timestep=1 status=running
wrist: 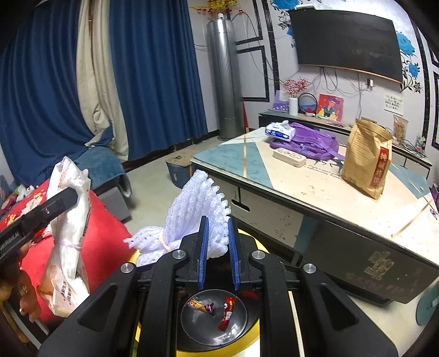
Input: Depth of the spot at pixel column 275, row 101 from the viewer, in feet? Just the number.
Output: 6.0
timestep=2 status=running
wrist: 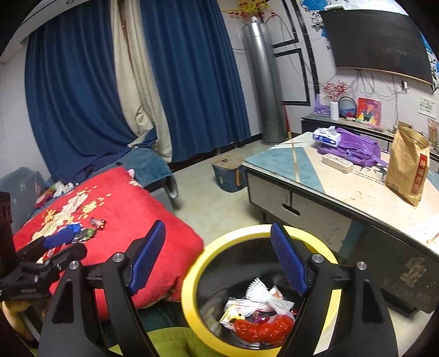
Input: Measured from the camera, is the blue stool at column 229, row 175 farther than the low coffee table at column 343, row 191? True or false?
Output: true
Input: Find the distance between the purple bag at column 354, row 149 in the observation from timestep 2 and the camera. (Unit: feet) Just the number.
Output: 2.1
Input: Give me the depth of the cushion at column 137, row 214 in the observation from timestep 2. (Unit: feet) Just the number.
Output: 1.1
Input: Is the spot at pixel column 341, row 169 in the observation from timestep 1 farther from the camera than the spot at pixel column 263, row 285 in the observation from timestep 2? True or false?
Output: true
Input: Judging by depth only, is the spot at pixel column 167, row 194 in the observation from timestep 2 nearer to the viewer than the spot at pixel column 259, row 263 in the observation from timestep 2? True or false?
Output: false
